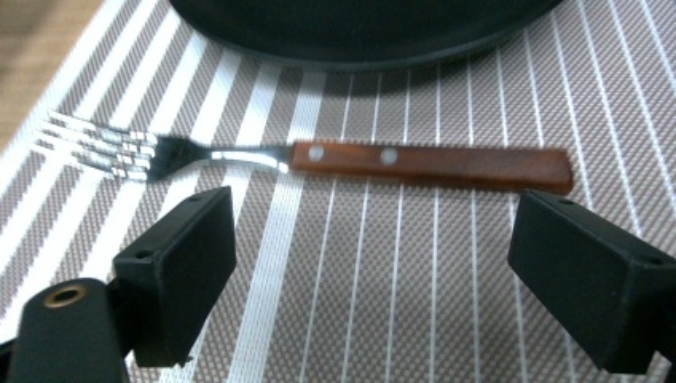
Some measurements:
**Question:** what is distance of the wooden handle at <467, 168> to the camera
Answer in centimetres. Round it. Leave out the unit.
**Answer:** 12

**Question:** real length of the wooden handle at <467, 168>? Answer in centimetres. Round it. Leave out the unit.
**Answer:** 10

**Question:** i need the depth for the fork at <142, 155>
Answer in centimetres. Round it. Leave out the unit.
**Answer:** 15

